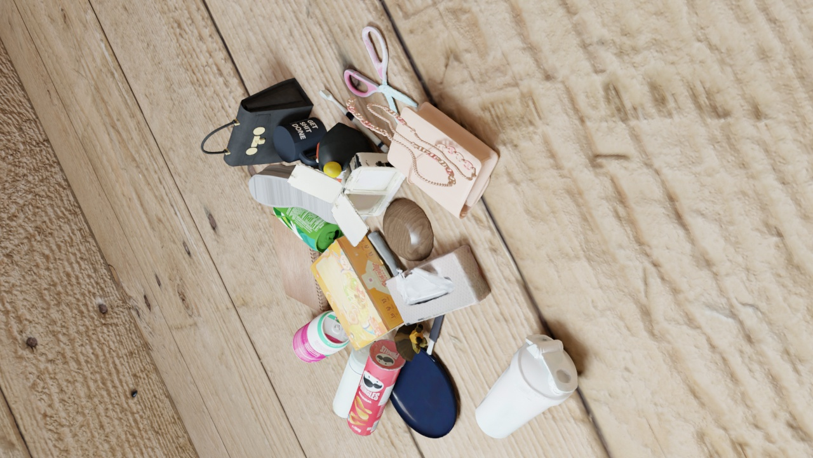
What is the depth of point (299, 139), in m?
1.07
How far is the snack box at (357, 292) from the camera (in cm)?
112.6
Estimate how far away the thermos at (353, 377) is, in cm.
128.1
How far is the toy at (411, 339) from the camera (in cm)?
104.9
